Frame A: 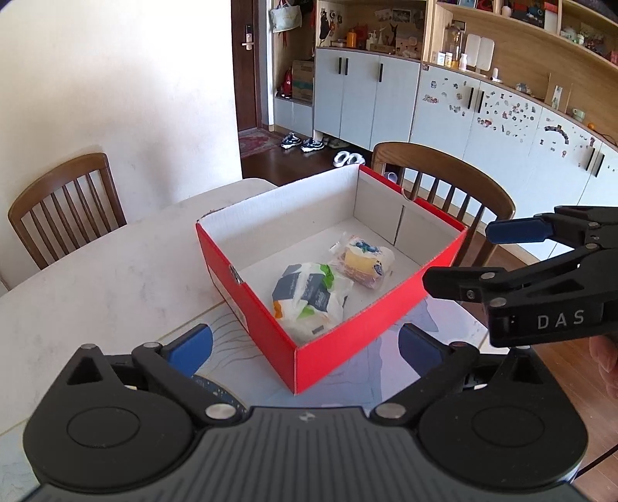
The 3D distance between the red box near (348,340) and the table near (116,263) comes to 402 millimetres.
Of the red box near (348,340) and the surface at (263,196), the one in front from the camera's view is the red box near (348,340).
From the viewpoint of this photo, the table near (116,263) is 420 millimetres away.
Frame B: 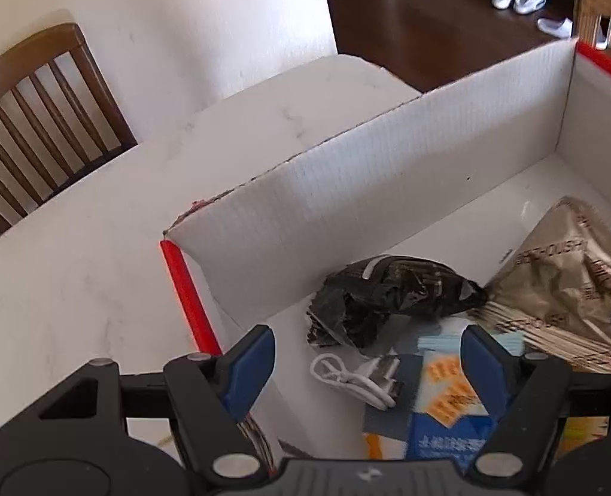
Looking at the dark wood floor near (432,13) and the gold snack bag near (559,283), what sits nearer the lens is the gold snack bag.
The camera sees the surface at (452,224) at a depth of 295 millimetres.
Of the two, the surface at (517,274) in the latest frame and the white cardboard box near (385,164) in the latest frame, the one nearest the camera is the surface at (517,274) in the latest frame.
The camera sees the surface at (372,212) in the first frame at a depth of 469 millimetres.
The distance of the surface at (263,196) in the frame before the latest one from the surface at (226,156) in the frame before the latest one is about 1017 millimetres.
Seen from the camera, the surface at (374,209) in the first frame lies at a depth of 463 millimetres.
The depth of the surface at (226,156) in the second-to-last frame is 1256 millimetres.
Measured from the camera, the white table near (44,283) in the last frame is 361 millimetres away.
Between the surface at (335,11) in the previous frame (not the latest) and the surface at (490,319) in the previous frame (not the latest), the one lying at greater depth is the surface at (335,11) in the previous frame (not the latest).
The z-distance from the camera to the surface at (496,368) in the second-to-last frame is 75 millimetres.
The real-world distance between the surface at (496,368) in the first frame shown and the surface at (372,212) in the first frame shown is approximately 412 millimetres.
